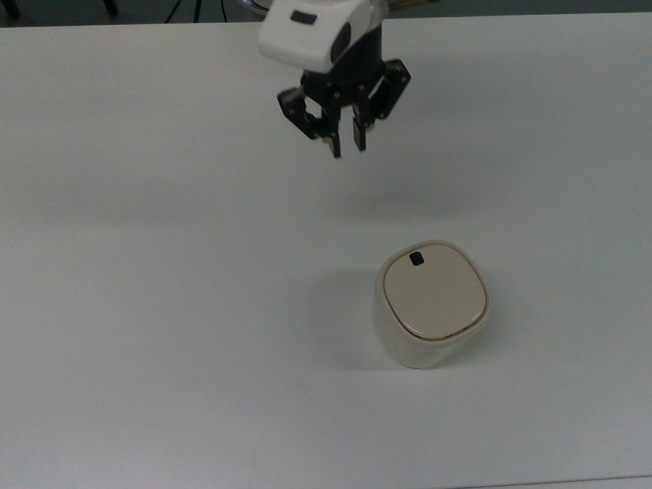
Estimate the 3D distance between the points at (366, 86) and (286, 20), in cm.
13.4
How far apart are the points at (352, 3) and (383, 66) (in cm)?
12.5
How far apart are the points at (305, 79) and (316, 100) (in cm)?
2.3
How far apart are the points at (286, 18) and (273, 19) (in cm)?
1.1
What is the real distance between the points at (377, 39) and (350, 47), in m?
0.030
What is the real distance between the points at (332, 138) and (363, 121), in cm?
3.7
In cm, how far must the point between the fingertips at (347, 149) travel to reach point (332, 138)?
3.8
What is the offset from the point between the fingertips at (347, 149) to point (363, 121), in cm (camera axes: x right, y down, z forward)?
1.5, -2.1, -4.5
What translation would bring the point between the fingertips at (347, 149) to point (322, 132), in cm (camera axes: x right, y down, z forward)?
-2.7, -1.1, -4.5
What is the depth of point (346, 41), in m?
0.485
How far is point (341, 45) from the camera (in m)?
0.479
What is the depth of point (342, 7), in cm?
46.7
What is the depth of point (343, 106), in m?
0.609
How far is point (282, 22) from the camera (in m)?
0.473
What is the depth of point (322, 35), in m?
0.463
